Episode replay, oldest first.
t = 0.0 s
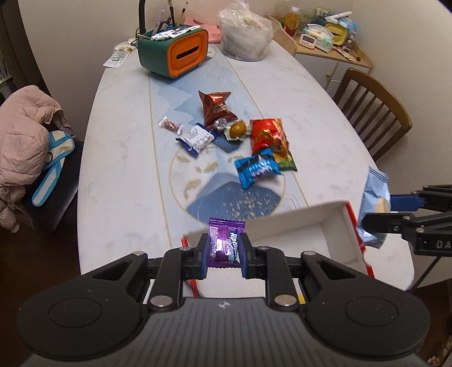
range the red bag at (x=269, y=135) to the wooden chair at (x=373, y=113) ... 904mm
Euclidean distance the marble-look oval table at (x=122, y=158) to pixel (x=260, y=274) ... 441mm
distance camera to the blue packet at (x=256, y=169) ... 421mm
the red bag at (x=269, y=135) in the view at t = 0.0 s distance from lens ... 443mm
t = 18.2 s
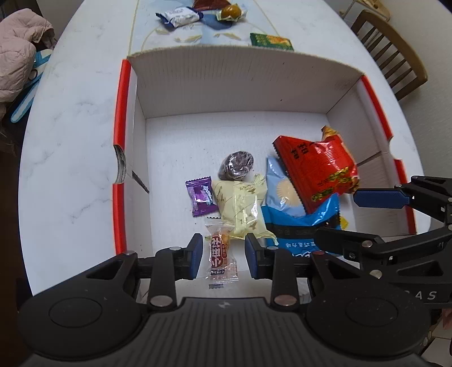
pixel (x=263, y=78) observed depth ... 218mm
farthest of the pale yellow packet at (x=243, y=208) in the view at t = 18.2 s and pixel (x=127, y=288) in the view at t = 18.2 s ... The pale yellow packet at (x=243, y=208) in the view at t = 18.2 s
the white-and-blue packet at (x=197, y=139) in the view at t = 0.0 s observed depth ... 466mm
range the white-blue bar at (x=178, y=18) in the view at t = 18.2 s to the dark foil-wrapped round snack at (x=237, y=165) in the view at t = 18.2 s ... 321mm
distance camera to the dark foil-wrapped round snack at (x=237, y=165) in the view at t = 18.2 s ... 221mm
